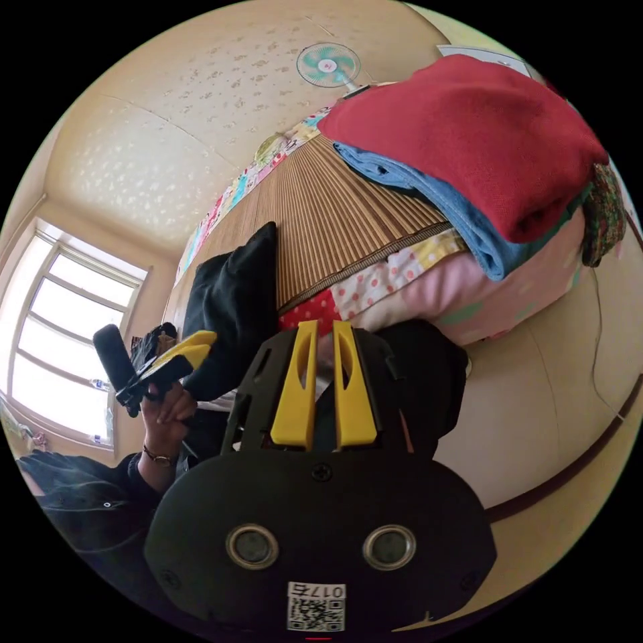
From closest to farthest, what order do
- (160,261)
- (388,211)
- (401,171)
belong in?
(401,171), (388,211), (160,261)

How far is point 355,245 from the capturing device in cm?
27.7

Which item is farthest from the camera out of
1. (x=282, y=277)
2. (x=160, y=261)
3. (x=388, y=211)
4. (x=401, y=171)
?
(x=160, y=261)

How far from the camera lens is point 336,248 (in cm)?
29.7

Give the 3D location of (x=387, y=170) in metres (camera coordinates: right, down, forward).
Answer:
(0.093, -0.211, 0.192)

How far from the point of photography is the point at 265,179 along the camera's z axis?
78.7 centimetres

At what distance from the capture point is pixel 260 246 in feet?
1.231

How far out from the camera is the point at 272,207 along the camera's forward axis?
1.776 ft

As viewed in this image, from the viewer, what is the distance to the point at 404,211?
242 mm

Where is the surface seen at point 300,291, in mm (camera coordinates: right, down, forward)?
(-31, -59, 309)

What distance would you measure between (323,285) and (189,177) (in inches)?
83.18

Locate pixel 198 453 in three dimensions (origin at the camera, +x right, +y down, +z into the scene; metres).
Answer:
(-0.382, 0.398, 0.448)

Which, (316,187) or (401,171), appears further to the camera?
(316,187)

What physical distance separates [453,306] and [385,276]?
10.4 cm

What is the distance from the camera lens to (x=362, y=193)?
31.0 centimetres

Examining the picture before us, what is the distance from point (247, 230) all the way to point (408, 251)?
2.003 feet

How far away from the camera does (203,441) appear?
502 mm

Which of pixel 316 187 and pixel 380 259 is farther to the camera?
pixel 316 187

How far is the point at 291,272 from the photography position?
34.0cm

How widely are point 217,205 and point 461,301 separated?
6.578 feet

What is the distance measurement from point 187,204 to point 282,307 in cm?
216.5

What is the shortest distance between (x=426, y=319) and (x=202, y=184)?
7.236ft
